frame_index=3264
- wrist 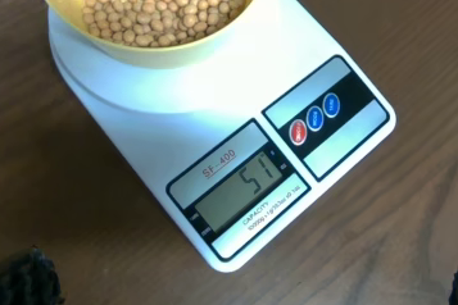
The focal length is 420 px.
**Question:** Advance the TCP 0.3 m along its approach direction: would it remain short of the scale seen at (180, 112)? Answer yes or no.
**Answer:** No

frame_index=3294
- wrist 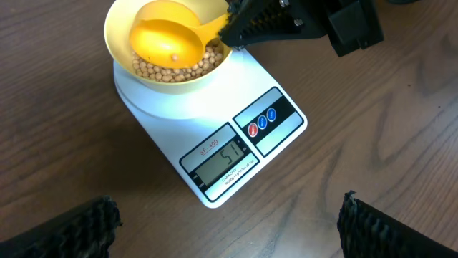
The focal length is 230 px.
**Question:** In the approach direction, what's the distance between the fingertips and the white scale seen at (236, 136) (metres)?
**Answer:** Around 0.153 m

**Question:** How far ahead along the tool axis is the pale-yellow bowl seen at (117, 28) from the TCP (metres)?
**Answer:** Around 0.164 m

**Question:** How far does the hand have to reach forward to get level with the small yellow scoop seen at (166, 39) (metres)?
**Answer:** Around 0.138 m

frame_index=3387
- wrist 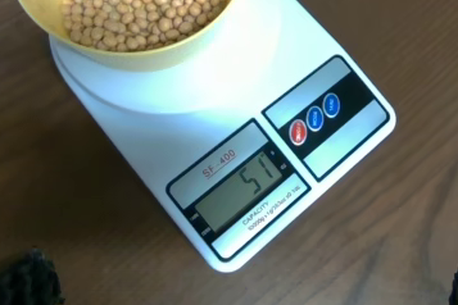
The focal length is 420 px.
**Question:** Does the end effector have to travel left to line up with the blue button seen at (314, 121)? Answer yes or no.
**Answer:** No

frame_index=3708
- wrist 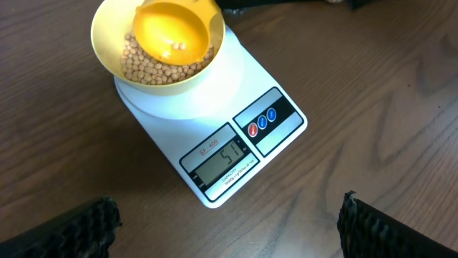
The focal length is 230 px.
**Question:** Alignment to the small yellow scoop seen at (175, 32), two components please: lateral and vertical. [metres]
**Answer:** Left by 0.053 m, up by 0.058 m

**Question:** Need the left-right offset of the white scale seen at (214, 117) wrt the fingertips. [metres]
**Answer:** Left by 0.018 m

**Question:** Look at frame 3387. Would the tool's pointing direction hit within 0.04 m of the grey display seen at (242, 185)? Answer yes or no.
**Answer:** No

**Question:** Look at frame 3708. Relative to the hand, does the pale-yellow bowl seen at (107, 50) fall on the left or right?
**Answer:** Left

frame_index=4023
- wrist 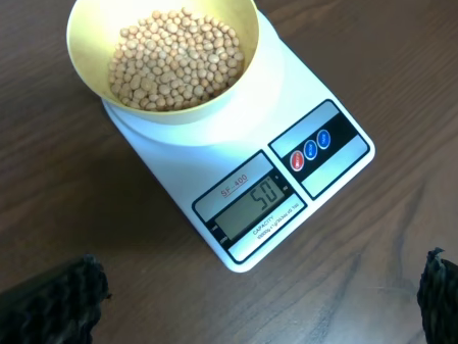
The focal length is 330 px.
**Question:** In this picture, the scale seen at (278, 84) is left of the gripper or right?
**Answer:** Right

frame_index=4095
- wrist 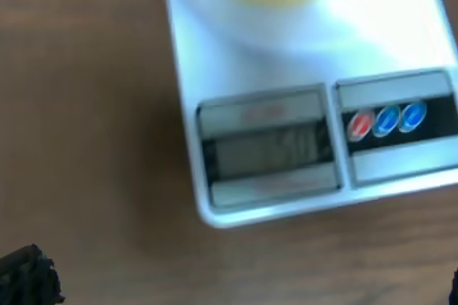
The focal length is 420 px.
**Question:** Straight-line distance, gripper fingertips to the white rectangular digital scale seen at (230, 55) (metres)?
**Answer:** Around 0.148 m

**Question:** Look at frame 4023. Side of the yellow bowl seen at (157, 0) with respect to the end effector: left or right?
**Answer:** Left

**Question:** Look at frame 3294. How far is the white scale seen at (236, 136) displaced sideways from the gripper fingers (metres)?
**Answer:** Right by 0.006 m

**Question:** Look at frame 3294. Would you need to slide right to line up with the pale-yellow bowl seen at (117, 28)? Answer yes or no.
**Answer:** No

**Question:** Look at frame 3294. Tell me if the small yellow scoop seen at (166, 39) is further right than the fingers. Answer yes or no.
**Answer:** No

